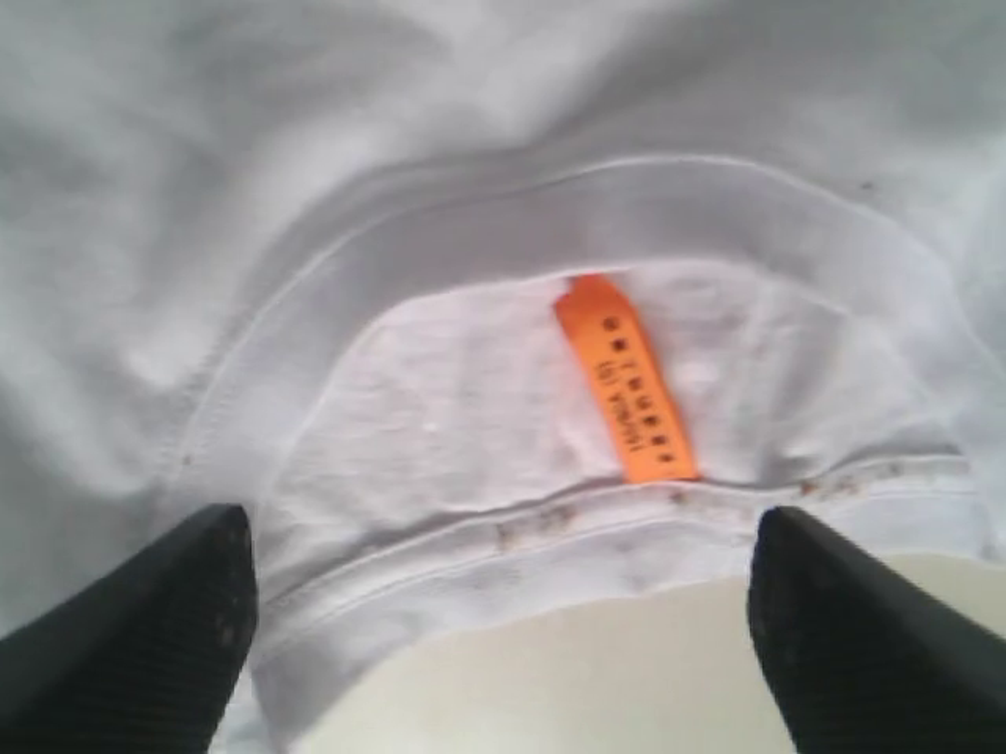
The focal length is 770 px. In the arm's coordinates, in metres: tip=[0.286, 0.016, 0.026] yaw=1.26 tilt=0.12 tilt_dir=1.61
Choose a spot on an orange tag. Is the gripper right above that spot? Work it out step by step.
Orange tag: at (602, 325)
Where the gripper would land: (484, 456)
Offset right in the picture ≈ 0.020 m
Offset up in the picture ≈ 0.030 m
Picture right, in the arm's axes = (cos(yaw), sin(yaw)) = (cos(1.26), sin(1.26)) = (0.306, 0.952)
Picture up, in the arm's axes = (-sin(yaw), cos(yaw)) = (-0.952, 0.306)
Move = offset right × picture right + offset up × picture up = 0.020 × (0.306, 0.952) + 0.030 × (-0.952, 0.306) = (-0.022, 0.028) m
New position = tip + move = (0.286, 0.016) + (-0.022, 0.028) = (0.264, 0.044) m
Length of the move = √((-0.022)² + 0.028²) = 0.036 m
Lined up (within 0.02 m)? 0.036 ≥ 0.02, so no
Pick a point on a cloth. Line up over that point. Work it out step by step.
Cloth: at (299, 223)
Where the gripper would land: (484, 456)
Offset right in the picture ≈ -0.034 m
Offset up in the picture ≈ 0.046 m
Picture right, in the arm's axes = (cos(yaw), sin(yaw)) = (cos(1.26), sin(1.26)) = (0.306, 0.952)
Picture up, in the arm's axes = (-sin(yaw), cos(yaw)) = (-0.952, 0.306)
Move = offset right × picture right + offset up × picture up = -0.034 × (0.306, 0.952) + 0.046 × (-0.952, 0.306) = (-0.054, -0.018) m
New position = tip + move = (0.286, 0.016) + (-0.054, -0.018) = (0.232, -0.002) m
Length of the move = √((-0.054)² + (-0.018)²) = 0.057 m
Lined up before the move (within 0.02 m)? 0.057 ≥ 0.02, so no
